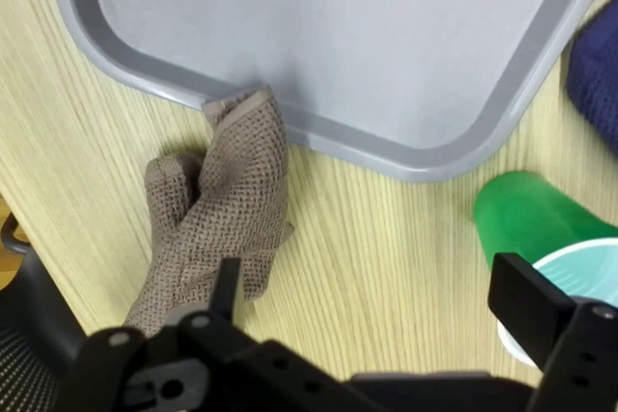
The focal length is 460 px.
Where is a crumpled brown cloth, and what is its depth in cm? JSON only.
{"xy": [226, 209], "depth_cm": 28.2}
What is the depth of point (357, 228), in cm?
37.0
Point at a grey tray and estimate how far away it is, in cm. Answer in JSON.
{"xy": [408, 168], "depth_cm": 32.2}
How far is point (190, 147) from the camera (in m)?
0.346
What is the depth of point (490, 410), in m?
0.084
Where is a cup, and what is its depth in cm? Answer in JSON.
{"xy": [531, 212], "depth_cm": 28.2}
